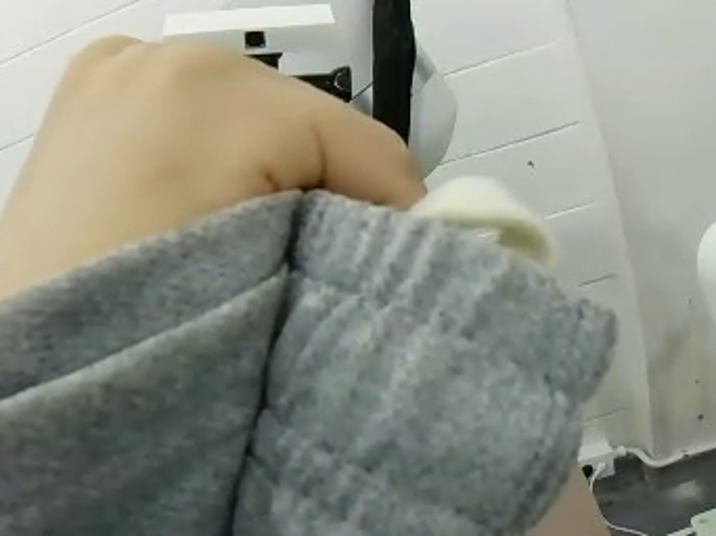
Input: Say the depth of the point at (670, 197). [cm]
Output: 173.4 centimetres
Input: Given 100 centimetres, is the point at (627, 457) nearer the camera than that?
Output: nope
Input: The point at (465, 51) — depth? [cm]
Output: 167.7 centimetres
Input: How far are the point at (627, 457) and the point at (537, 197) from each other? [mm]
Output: 737 millimetres
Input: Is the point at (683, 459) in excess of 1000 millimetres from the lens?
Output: yep
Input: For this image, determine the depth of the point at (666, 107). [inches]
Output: 65.7 inches
